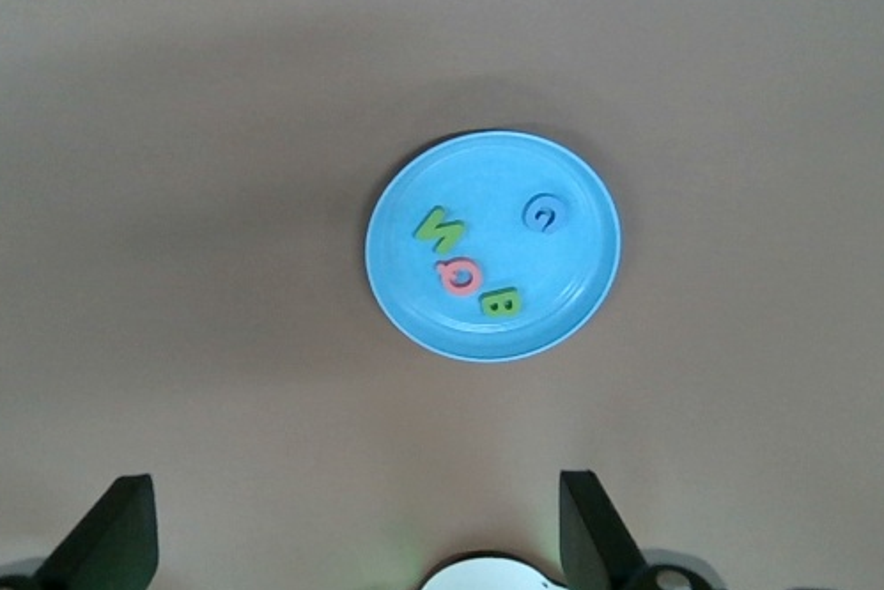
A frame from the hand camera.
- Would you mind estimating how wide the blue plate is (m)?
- 0.199m
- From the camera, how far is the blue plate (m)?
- 0.554m
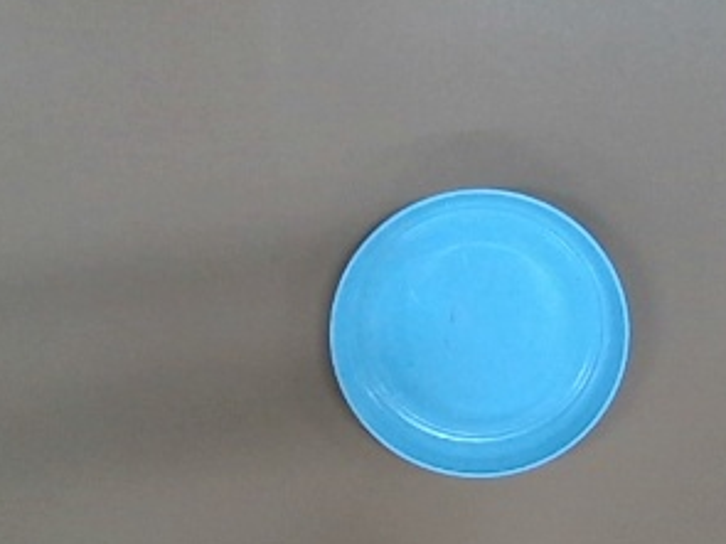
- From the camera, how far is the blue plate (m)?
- 0.654m
